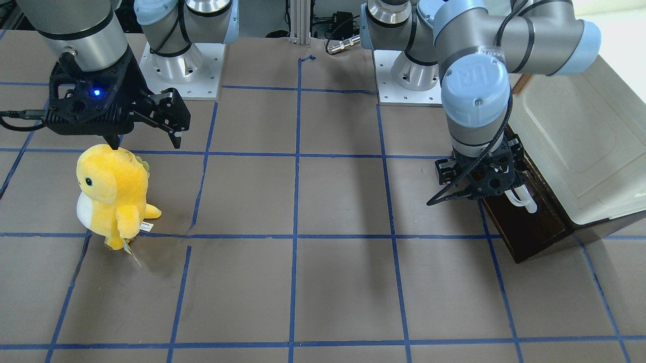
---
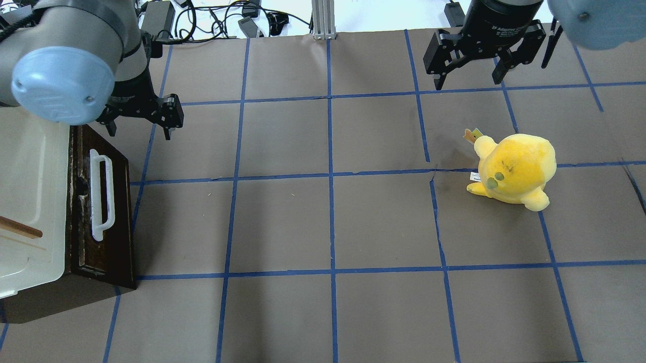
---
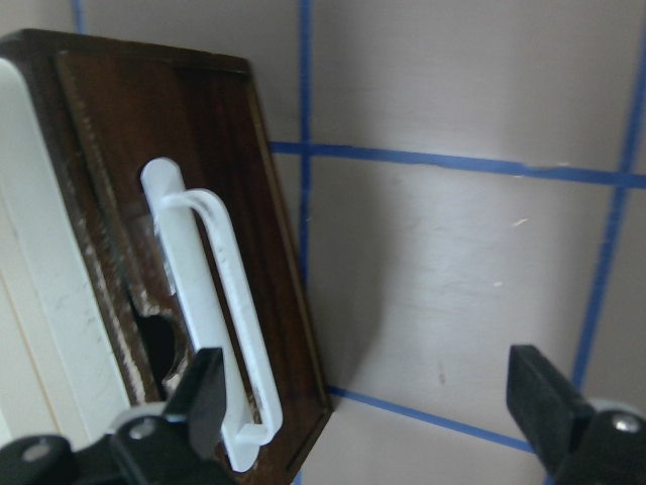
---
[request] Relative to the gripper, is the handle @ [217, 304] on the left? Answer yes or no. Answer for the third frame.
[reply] yes
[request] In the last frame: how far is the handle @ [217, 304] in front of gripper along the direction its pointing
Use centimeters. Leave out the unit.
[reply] 13
